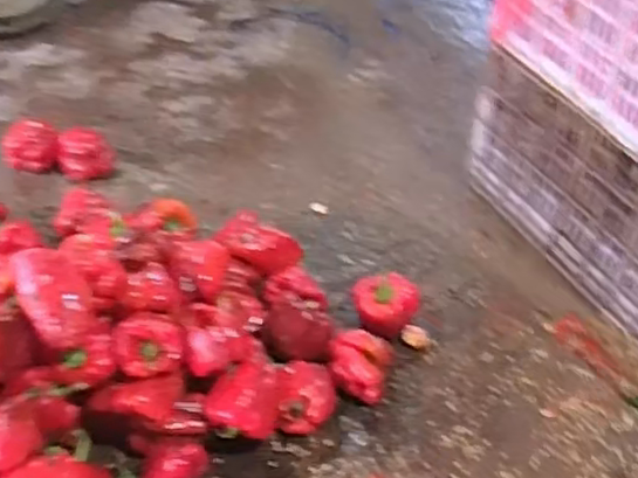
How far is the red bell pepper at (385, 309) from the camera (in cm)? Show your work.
Edge pixels: (350, 298), (420, 298)
Actual size ~ 10.0 cm
Size in pixels = 420 - 350 = 70 px
Focal length ~ 770 px
Depth = focal length * actual size / size in pixels = 770 * 10.0 / 70 = 110.0 cm
